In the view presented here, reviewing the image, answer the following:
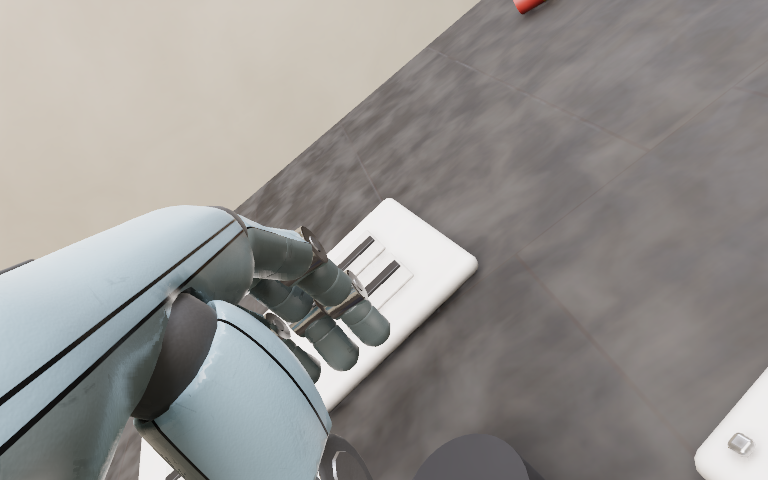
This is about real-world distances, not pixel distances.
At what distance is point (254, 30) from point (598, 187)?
1.91 m

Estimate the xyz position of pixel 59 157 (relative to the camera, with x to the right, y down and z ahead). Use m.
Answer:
(-1.208, -0.307, 2.058)

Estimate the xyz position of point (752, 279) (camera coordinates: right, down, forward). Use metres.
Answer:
(0.158, 0.017, 0.238)

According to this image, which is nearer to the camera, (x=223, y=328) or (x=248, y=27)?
(x=223, y=328)

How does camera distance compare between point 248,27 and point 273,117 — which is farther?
point 273,117

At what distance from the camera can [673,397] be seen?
224mm

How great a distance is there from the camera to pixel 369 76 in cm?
216.0

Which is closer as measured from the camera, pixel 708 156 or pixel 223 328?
pixel 223 328

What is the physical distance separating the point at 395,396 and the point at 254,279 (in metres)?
0.15

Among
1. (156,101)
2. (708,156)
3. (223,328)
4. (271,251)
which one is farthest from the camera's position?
(156,101)

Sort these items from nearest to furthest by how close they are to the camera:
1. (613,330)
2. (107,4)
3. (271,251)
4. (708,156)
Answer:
1. (271,251)
2. (613,330)
3. (708,156)
4. (107,4)

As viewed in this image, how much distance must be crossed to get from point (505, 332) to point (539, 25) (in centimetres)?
39.1

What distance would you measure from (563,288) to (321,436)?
8.68 inches

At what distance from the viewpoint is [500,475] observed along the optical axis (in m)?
0.22

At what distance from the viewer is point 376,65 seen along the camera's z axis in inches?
84.52

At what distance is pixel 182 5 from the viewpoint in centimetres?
192.3

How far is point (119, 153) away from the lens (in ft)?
6.88

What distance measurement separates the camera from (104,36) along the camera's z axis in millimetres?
1916

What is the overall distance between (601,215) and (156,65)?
2012 mm

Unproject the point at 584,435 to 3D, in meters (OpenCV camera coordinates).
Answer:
(0.086, 0.084, 0.237)

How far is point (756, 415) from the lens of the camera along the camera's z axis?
0.19m

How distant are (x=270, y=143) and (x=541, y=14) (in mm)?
1728

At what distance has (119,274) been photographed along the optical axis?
93mm
